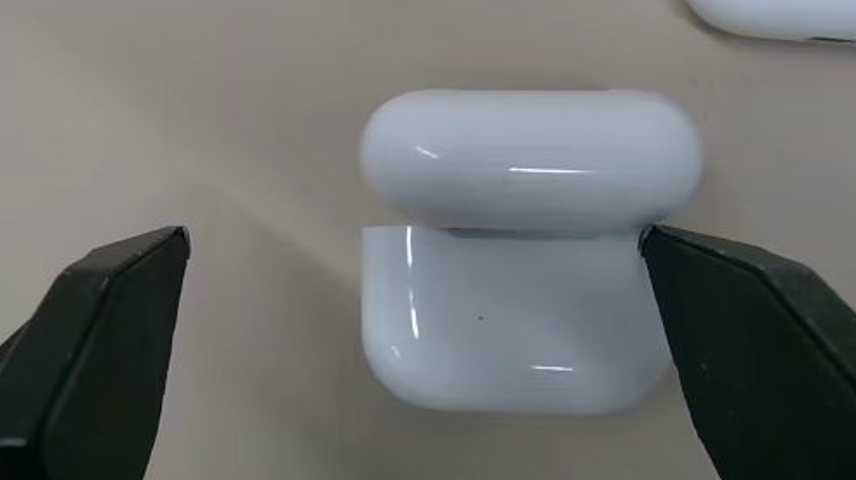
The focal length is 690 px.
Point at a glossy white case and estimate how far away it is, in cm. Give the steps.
Position in the image: (510, 301)
Opposite edges: (531, 93), (531, 411)
Apparent span = 411 - 93 = 318 px
True span: about 4.6 cm
Depth = focal length * true span / apparent span = 690 * 4.6 / 318 = 10.0 cm
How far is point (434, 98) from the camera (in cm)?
10.0
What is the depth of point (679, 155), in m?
0.094
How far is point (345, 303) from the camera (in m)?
0.113
